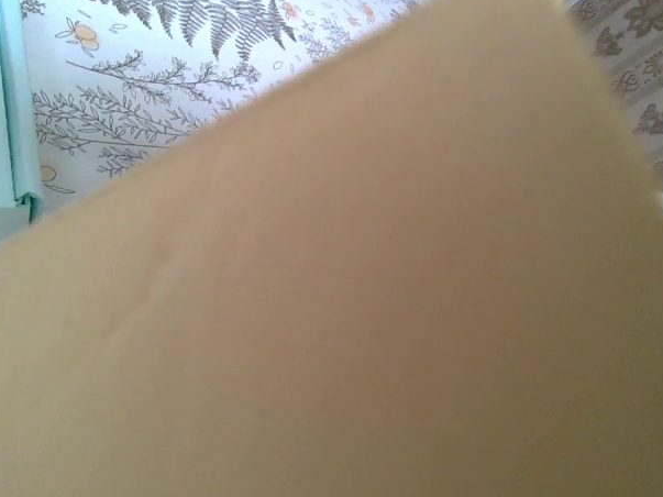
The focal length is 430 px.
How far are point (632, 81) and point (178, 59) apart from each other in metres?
0.654

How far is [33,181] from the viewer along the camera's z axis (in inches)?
5.78

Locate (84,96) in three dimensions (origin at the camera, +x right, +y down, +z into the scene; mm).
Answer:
(-128, -79, 220)

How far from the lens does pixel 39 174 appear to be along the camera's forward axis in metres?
0.150

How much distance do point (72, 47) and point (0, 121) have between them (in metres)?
0.100

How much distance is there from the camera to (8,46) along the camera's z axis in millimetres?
162

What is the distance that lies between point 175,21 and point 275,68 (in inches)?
2.89

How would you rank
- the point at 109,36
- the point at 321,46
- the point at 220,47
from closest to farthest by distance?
the point at 109,36, the point at 220,47, the point at 321,46

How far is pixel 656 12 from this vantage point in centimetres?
59.7

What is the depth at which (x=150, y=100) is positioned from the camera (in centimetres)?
24.2

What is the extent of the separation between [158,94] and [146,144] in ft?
0.125

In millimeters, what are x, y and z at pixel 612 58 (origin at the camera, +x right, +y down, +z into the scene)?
(424, -286, 640)

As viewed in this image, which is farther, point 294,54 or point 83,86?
point 294,54

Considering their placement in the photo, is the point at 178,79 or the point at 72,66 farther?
the point at 178,79

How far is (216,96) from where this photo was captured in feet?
0.893

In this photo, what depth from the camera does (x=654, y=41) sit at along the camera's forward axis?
0.599 meters

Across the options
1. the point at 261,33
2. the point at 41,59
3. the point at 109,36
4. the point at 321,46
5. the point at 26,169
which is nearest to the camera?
the point at 26,169

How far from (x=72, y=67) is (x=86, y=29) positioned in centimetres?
3.1

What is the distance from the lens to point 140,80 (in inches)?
9.57

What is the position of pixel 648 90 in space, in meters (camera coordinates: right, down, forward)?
(0.452, -0.225, 0.606)

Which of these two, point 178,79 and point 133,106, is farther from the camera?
point 178,79

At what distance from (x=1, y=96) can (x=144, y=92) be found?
0.095 m

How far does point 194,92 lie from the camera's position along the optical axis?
263mm
